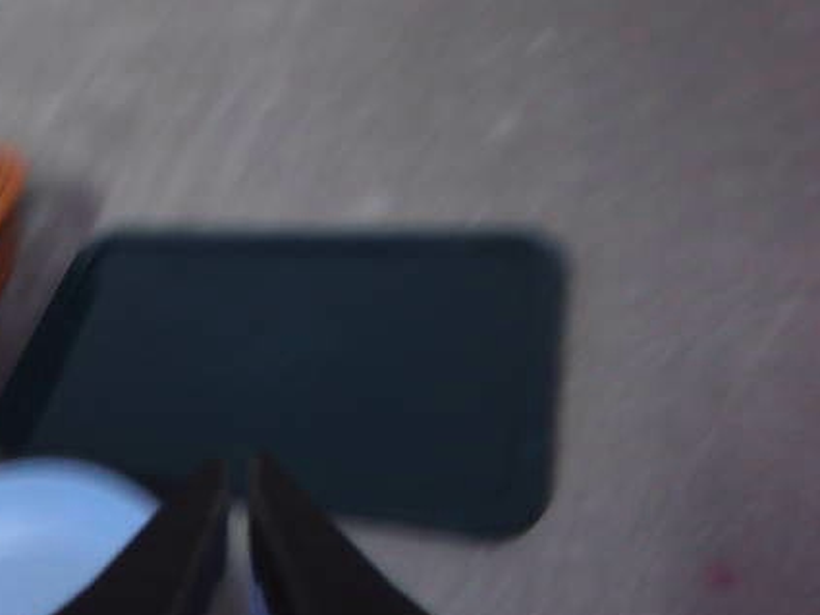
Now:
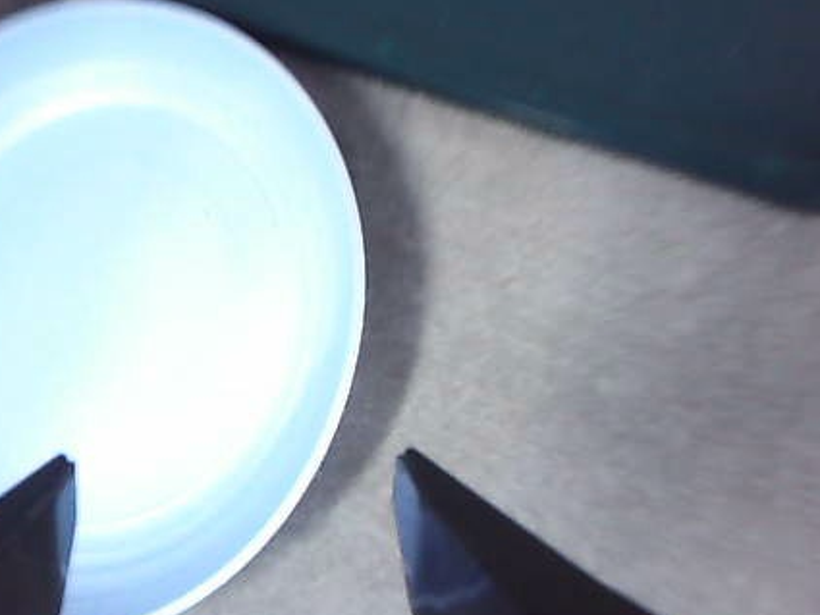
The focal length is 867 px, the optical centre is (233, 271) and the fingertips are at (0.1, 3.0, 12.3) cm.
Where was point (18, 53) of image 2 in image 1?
out of view
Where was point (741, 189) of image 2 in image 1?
[447, 538]
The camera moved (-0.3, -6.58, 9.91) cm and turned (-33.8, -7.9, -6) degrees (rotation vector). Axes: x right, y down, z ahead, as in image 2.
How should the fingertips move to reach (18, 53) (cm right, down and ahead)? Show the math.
Same point in image 1: out of view, so can't triangulate
Estimated depth ≈ 29.8 cm
Right of the camera = (x − centre x) × depth ÷ focal length = (18 − 233) × 29.8 ÷ 867 = -7.4 cm
Down from the camera = (y − centre y) × depth ÷ focal length = (53 − 271) × 29.8 ÷ 867 = -7.5 cm
From the fingertips = (right, down, depth) − fingertips = (-7.4, -7.5, 29.8) − (0.1, 3.0, 12.3) = (-7.5, -10.5, 17.5) cm
Would closing now pinch that exact spot? no
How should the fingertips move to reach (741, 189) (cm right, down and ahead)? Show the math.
Same point in image 1: (447, 538)
Lens distortion: small
Corrected for the turn = (447, 538) rotated by (33.8, 7.9, 6) degrees = (577, 40)
Disparity in x = 577 − 741 = -164 px
Pixels from centre = 577 − 233 = 344 px
Depth = (focal length × move right − pixels from centre × move ahead) ÷ disparity = (867 × (-0.3) − 344 × 9.91) ÷ (-164) = (-260.1 − 3409.04) ÷ (-164) = -3669.14 ÷ (-164) = 22.4 cm
Right of the camera = (x − centre x) × depth ÷ focal length = (741 − 233) × 22.4 ÷ 867 = 13.1 cm
Down from the camera = (y − centre y) × depth ÷ focal length = (189 − 271) × 22.4 ÷ 867 = -2.1 cm
From the fingertips = (right, down, depth) − fingertips = (13.1, -2.1, 22.4) − (0.1, 3.0, 12.3) = (13.0, -5.1, 10.1) cm
Would closing now pinch that exact spot? no
